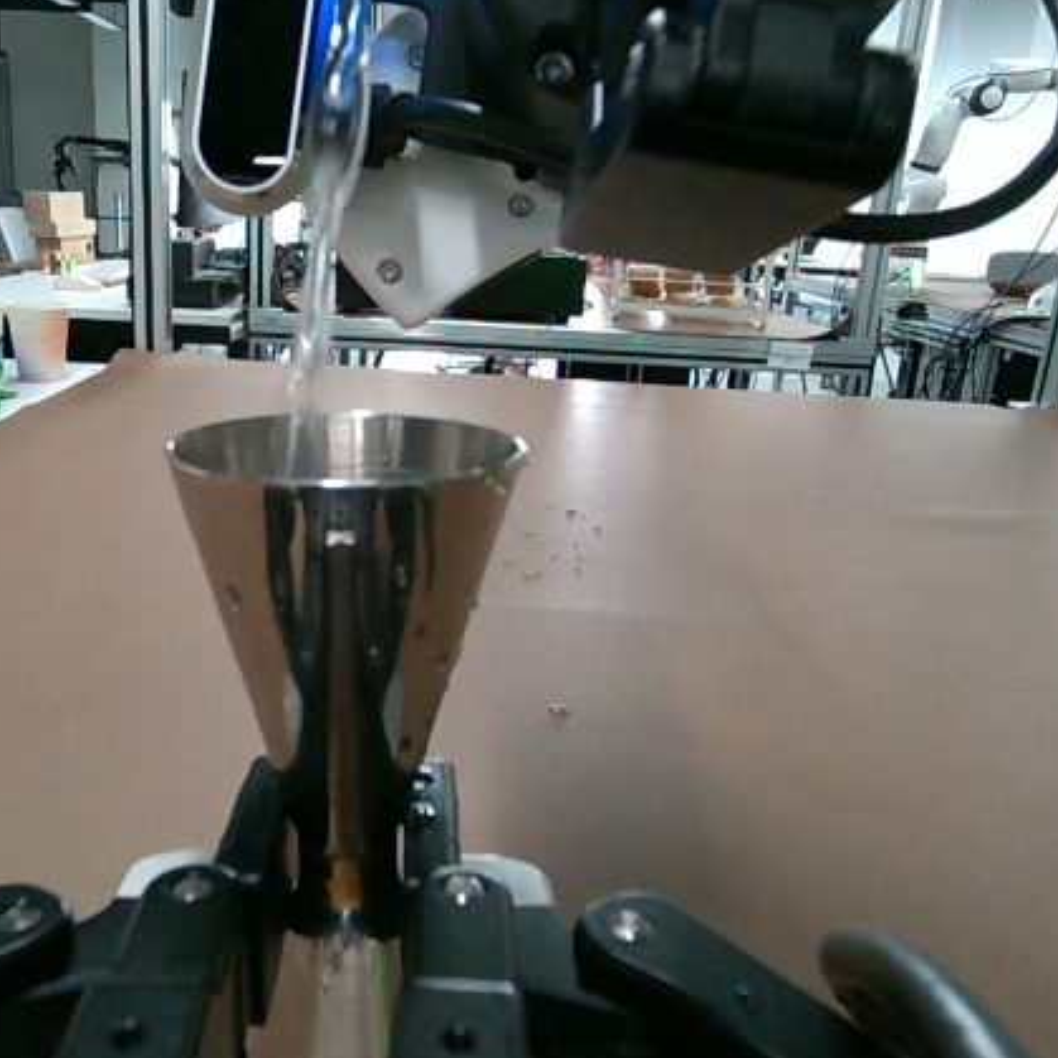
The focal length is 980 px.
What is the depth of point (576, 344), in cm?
184.0
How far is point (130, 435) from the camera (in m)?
0.886
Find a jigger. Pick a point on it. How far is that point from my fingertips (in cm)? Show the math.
Where the fingertips would meet: at (350, 850), depth ≈ 16.4 cm
Jigger: at (344, 531), depth ≈ 11.8 cm
Forward = object depth - fingertip depth = 11.8 - 16.4 = -4.6 cm
Right of the fingertips ≈ 0.2 cm
Down from the fingertips ≈ -5.6 cm
Total distance = √(forward² + right² + down²) = √((-4.6)² + 0.2² + (-5.6)²) = 7.2 cm
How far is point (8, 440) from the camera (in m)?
0.850
